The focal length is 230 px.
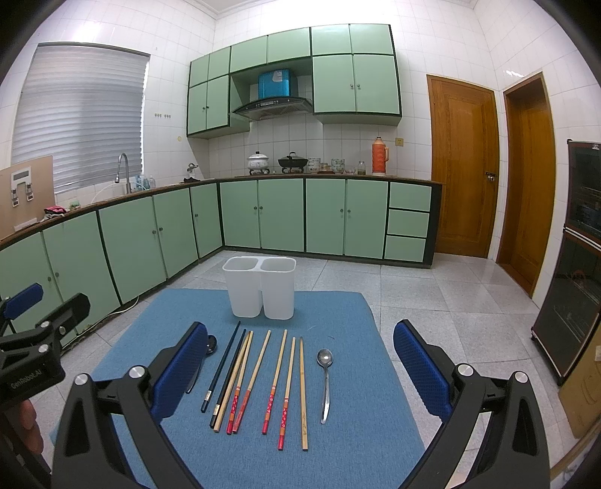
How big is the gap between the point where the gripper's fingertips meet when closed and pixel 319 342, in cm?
32.4

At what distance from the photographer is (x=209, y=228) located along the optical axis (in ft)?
7.22

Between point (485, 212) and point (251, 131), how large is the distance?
2936 mm

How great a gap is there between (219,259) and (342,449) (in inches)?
86.31

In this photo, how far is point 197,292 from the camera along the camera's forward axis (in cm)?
60.0

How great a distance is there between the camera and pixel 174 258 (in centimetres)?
173.4

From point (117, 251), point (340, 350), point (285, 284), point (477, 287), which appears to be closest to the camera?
point (340, 350)

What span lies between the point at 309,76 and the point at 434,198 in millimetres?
1894

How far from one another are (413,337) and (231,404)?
1.018ft

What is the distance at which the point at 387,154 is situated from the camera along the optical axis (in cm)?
178.5

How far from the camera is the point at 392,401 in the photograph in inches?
11.05

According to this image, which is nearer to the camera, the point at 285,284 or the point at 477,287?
the point at 285,284

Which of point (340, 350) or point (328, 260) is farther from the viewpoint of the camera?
point (328, 260)

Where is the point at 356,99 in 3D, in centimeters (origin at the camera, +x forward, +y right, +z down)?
(164.2, 48.6, -136.9)

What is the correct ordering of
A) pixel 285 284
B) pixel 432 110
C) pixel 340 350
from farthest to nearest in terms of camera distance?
pixel 432 110 > pixel 285 284 > pixel 340 350

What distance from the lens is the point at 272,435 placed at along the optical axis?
0.24 metres

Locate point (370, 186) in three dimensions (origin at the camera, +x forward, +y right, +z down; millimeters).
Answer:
(1806, 582, -587)

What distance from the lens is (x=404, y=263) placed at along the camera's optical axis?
1950mm

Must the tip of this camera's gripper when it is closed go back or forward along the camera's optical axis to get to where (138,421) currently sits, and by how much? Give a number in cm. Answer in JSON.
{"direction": "back", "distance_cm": 8.8}

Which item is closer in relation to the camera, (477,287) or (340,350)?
(340,350)

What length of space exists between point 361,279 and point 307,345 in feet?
4.69

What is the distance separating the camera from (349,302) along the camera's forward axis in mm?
556

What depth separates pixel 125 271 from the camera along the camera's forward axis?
1275 millimetres

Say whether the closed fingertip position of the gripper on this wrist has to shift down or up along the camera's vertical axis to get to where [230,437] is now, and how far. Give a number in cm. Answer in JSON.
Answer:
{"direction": "down", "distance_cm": 20.6}

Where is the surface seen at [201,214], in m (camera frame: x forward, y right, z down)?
(2.050, -0.954, -0.404)

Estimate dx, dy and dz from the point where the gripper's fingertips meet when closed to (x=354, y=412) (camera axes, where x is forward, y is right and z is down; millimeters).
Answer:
(142, 76, 188)

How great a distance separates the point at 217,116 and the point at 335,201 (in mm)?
1604
